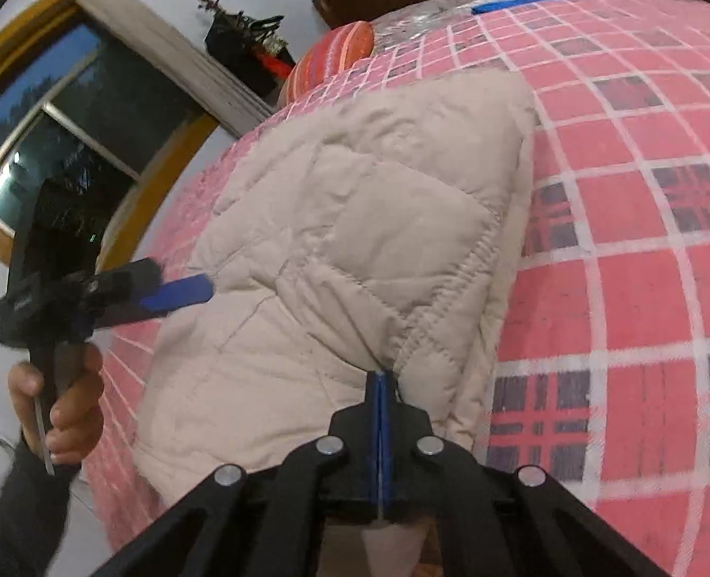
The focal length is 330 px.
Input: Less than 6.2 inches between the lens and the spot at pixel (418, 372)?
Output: yes
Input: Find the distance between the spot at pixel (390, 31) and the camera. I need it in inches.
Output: 61.9 inches
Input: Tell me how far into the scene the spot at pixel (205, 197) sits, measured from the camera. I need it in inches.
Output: 25.6 inches
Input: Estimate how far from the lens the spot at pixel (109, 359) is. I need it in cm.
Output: 67.7 centimetres
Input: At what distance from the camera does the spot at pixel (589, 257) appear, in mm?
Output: 107 millimetres
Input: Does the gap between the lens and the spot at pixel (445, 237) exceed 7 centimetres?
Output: yes
